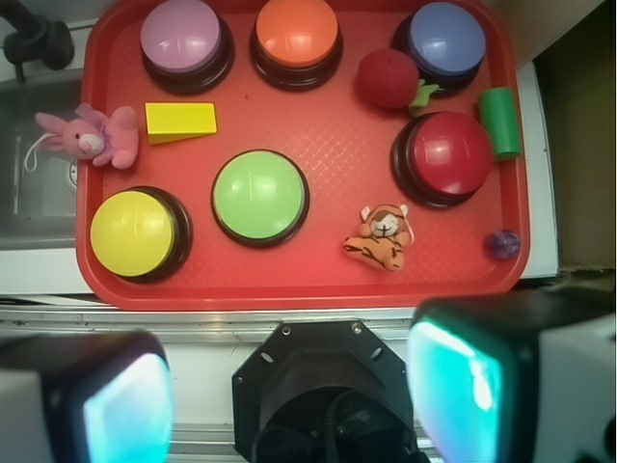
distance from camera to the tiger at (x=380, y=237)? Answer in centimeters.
26.5 centimeters
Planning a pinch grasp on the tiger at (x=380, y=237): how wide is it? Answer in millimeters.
42 millimeters
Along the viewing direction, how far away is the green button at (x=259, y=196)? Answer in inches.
10.0 inches
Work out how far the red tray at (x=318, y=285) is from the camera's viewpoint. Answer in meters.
0.288 meters
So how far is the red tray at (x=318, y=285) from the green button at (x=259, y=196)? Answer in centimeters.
9.7 centimeters
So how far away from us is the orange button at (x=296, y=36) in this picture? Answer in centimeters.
26.1 centimeters
